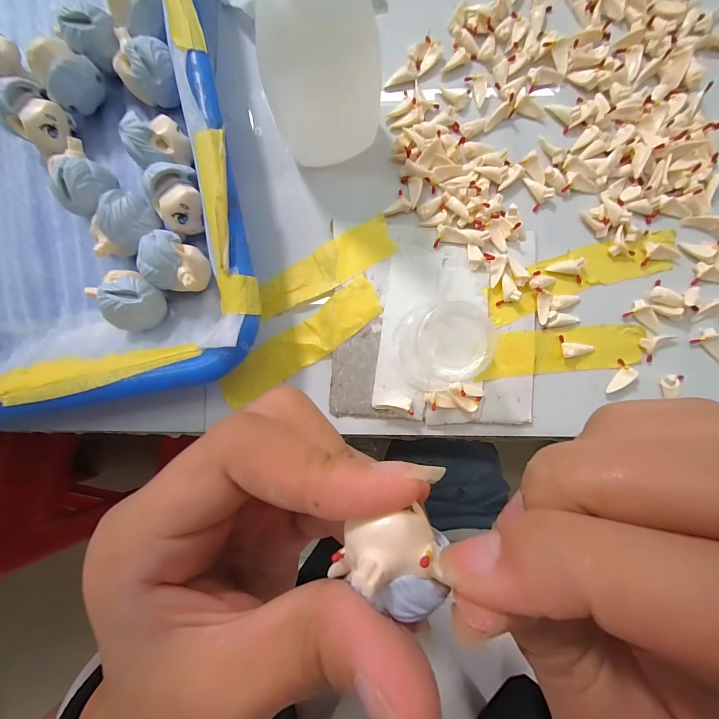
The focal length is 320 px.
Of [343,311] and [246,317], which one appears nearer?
[246,317]

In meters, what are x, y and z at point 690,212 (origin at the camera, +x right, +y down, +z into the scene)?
(0.152, -0.068, 0.145)

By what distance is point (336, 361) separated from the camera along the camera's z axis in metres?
0.15

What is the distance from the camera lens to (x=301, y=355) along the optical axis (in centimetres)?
14.9

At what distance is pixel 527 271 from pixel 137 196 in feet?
0.57

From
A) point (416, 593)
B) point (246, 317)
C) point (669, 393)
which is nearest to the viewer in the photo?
point (416, 593)

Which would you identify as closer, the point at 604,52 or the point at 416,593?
the point at 416,593

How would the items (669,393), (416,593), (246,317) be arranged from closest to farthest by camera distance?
(416,593), (246,317), (669,393)

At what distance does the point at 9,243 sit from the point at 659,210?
30.4 cm

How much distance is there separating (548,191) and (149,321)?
0.19 metres

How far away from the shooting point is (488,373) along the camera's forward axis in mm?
144

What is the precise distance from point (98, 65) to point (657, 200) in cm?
26.0

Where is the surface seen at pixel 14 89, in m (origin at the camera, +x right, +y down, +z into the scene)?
(-0.143, -0.112, 0.131)

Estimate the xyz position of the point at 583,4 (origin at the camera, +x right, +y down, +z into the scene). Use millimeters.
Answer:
(107, -169, 151)

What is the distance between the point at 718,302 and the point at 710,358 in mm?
25

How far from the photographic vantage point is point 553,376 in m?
0.15

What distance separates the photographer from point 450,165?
14.8 centimetres

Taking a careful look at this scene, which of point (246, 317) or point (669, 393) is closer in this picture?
point (246, 317)

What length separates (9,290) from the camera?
0.15m

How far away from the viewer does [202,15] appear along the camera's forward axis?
126 mm

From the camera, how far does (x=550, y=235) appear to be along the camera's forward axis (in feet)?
0.49

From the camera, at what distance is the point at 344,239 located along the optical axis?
14.7cm

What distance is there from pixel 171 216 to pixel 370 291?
90 millimetres
